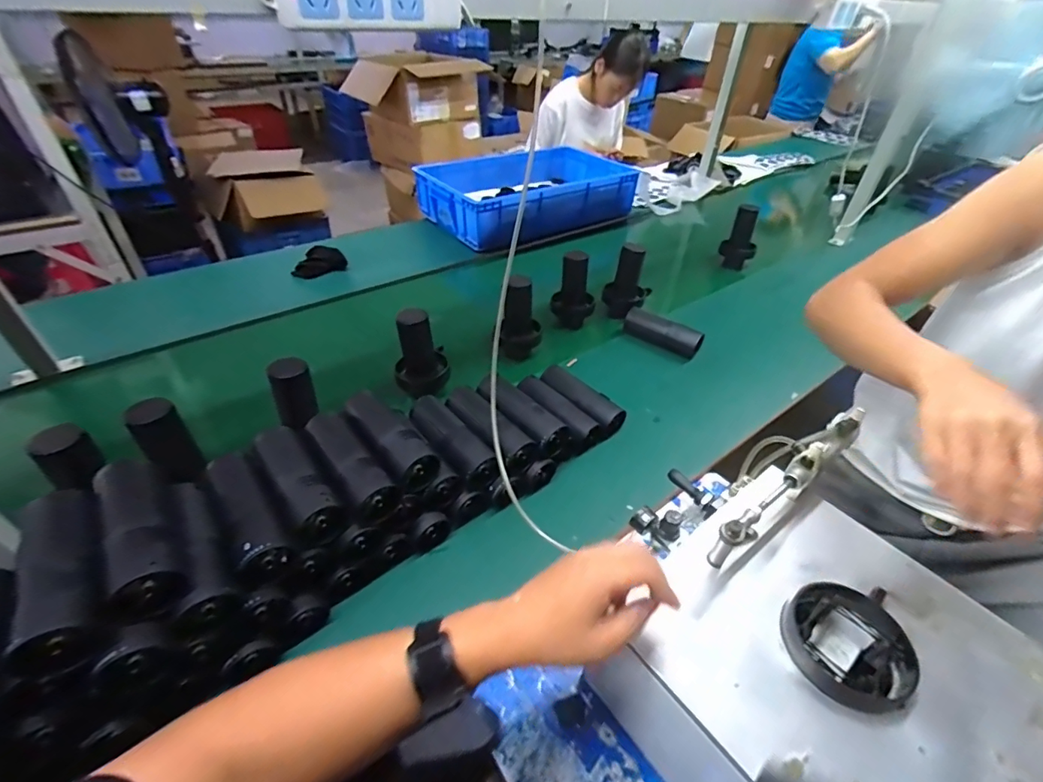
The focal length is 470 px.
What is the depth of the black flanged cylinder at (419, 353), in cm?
83.1
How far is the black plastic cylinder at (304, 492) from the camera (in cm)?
54.6
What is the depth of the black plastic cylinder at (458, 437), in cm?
67.3
